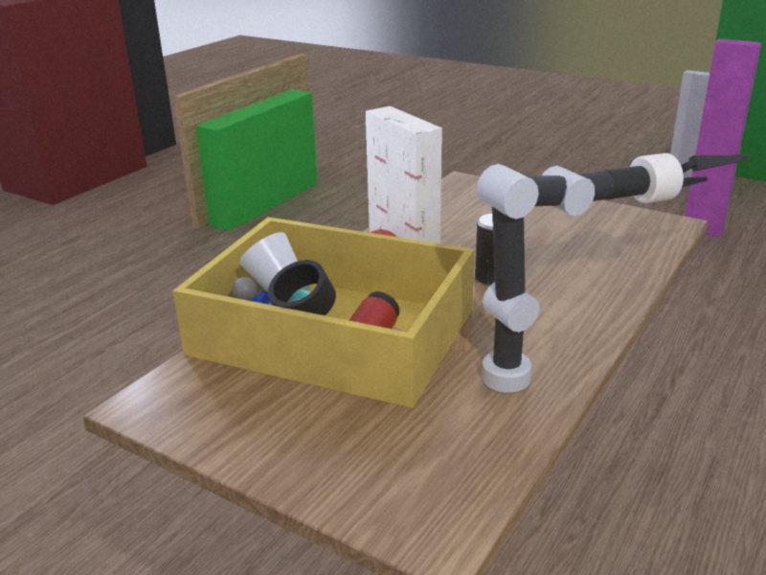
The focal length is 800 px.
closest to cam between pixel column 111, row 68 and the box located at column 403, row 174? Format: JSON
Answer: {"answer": "box located at column 403, row 174"}
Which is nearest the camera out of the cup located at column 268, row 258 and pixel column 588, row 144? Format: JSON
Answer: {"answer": "cup located at column 268, row 258"}
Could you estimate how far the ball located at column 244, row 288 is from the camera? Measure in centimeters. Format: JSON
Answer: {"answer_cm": 130}
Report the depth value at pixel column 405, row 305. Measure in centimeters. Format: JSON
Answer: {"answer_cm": 142}
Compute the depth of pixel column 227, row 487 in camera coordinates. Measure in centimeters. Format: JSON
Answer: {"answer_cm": 103}
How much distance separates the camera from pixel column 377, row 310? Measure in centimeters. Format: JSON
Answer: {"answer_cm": 126}
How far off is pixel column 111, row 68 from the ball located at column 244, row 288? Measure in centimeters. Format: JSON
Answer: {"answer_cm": 304}
